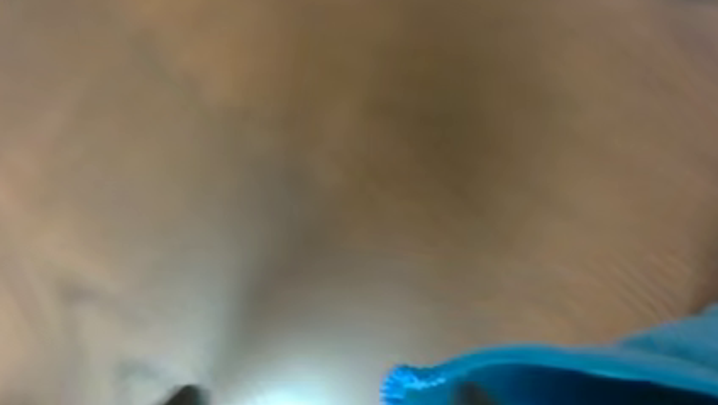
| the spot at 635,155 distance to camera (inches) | 14 |
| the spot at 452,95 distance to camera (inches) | 16 |
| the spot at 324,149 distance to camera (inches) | 16 |
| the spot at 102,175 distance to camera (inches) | 19 |
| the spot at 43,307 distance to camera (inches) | 18 |
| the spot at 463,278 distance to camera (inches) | 15 |
